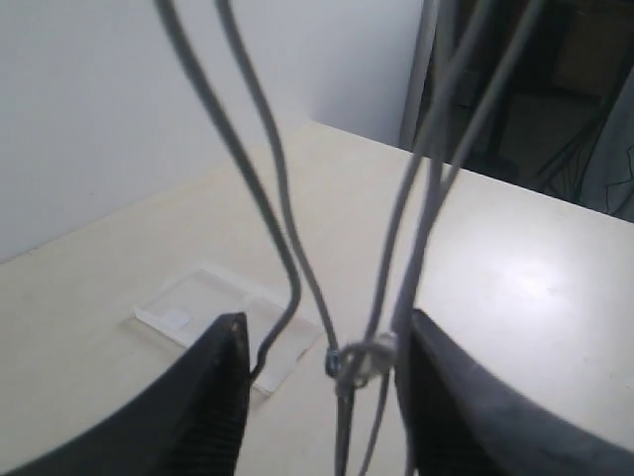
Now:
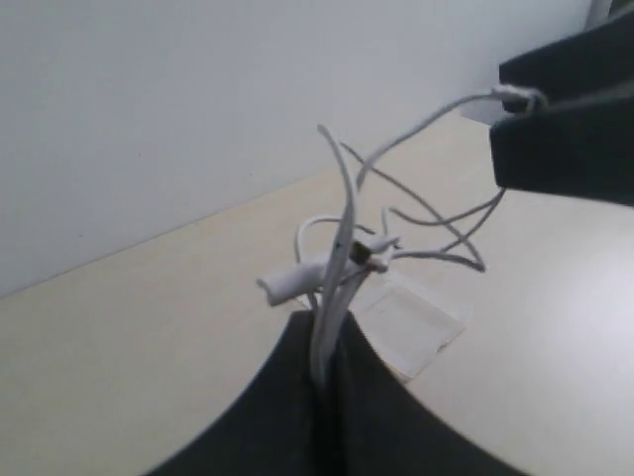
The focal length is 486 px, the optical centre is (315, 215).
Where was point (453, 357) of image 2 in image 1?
[312, 363]
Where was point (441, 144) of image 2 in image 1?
[297, 150]
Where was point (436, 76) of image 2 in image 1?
[286, 84]
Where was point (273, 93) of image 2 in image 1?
[111, 105]
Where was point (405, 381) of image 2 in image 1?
[267, 396]
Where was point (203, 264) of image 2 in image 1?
[39, 300]
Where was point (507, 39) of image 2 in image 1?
[350, 48]
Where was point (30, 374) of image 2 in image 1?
out of view
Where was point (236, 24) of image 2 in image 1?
[57, 31]
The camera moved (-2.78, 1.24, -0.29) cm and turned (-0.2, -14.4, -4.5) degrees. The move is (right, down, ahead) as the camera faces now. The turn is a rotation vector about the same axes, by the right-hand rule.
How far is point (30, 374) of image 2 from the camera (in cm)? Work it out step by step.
Same point in image 1: out of view, so can't triangulate
Estimated depth ≈ 47.5 cm
